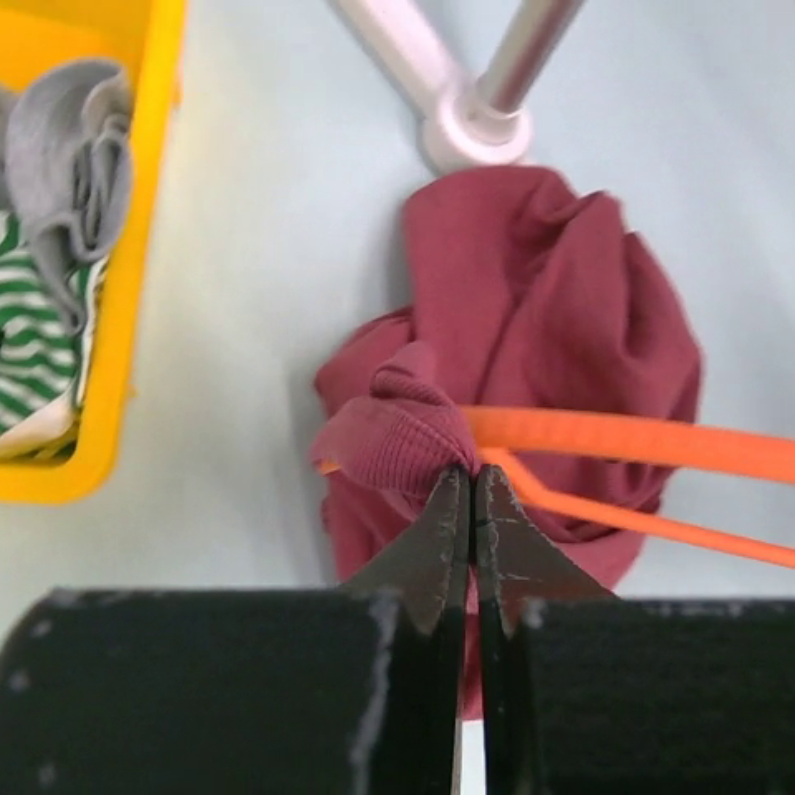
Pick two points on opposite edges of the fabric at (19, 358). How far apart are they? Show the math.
Real size ≈ 8.4 cm
Endpoints: (19, 224), (19, 454)
Apparent size = 454 - 224 = 230 px
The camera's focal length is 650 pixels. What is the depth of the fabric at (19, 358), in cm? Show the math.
Depth = focal length · real size / apparent size = 650 · 8.4 / 230 = 23.7 cm
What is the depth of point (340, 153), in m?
0.346
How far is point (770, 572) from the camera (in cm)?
37.8
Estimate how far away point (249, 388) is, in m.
0.302
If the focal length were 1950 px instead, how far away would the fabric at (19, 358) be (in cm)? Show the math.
Depth = focal length · real size / apparent size = 1950 · 8.4 / 230 = 71.2 cm
